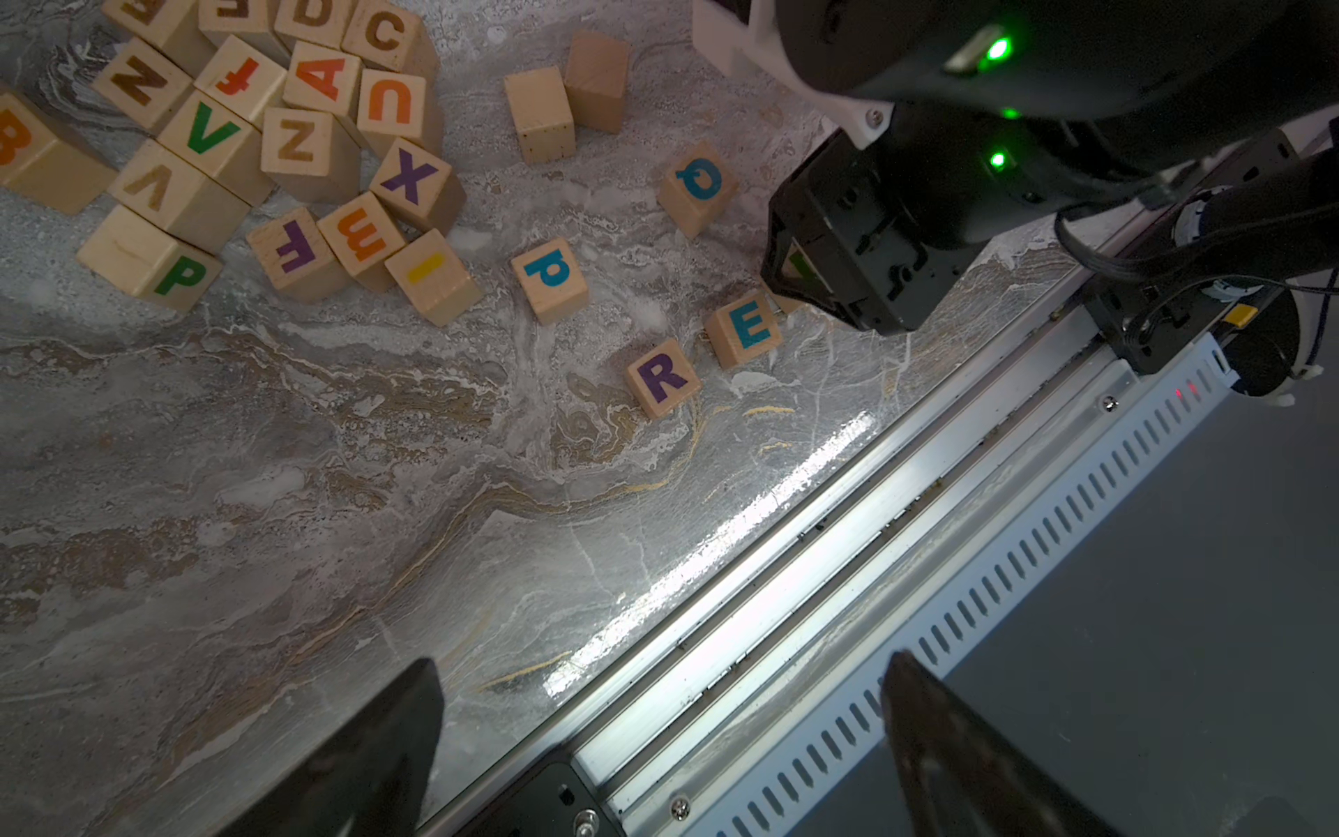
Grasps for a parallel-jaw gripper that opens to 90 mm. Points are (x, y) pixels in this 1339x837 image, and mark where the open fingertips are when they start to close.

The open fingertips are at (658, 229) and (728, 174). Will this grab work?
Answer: Yes

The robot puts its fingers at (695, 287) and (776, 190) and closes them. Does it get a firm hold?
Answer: No

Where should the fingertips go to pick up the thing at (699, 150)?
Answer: [[669, 146], [718, 257]]

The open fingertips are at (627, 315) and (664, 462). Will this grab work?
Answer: Yes

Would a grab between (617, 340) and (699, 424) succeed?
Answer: Yes

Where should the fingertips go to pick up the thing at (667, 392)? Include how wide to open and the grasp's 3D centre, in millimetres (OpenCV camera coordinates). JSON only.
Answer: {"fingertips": [[619, 412], [697, 356]], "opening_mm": 53, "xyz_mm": [-3, -15, 262]}

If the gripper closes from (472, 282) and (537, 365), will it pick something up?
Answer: No

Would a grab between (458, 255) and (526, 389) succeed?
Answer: No

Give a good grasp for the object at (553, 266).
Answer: [[510, 311], [596, 269]]

